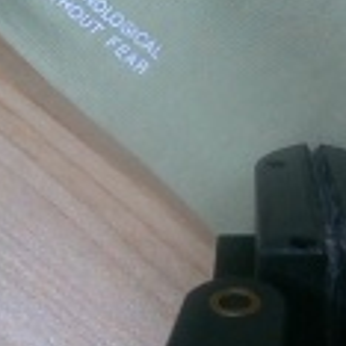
Prompt: How far off is pixel (285, 282) from whoever took this picture?
Response: 7.5cm

Prompt: Looking at this photo, what's the depth of pixel (314, 193)?
Response: 8.6cm

Prompt: What distance separates pixel (48, 311) from the camera?
Response: 12.1cm

Prompt: Find the distance between pixel (323, 122) and the camera.
Response: 11.7cm

Prompt: Looking at this photo, what's the depth of pixel (179, 104)?
Response: 12.4cm

